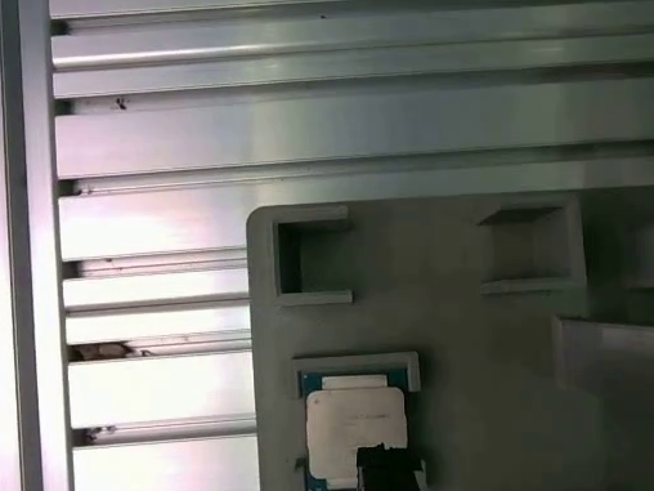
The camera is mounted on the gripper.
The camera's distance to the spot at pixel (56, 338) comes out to 9.7 inches.
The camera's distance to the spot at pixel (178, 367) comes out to 9.5 inches.
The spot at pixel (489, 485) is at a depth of 8.9 inches.
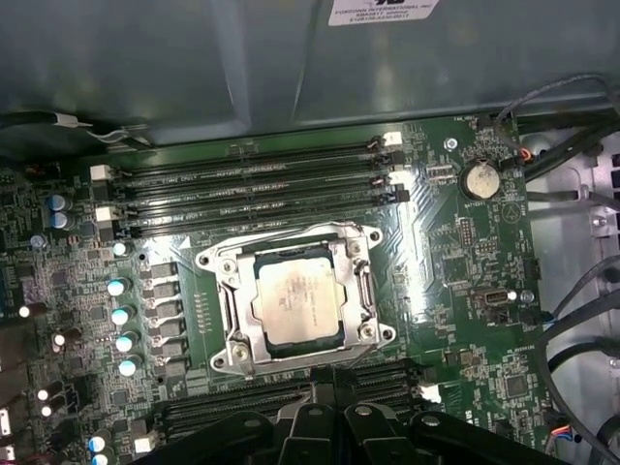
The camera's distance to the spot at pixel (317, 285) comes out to 8.2 inches.
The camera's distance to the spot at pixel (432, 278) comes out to 8.8 inches.
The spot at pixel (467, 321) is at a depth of 8.9 inches.
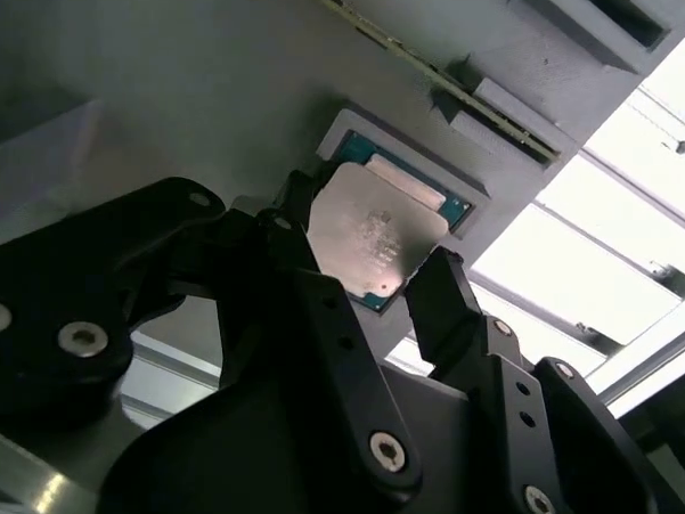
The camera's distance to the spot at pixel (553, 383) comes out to 4.2 inches.
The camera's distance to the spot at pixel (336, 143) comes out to 5.4 inches.
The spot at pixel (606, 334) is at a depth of 7.8 inches.
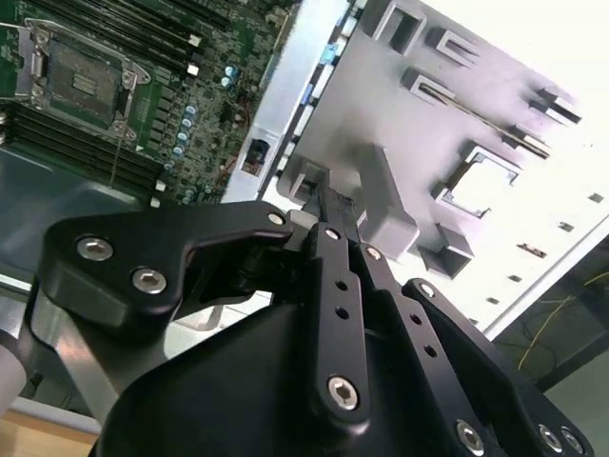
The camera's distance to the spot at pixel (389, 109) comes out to 13.3 inches.
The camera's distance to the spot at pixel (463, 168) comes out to 14.0 inches.
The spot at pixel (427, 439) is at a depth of 2.6 inches.
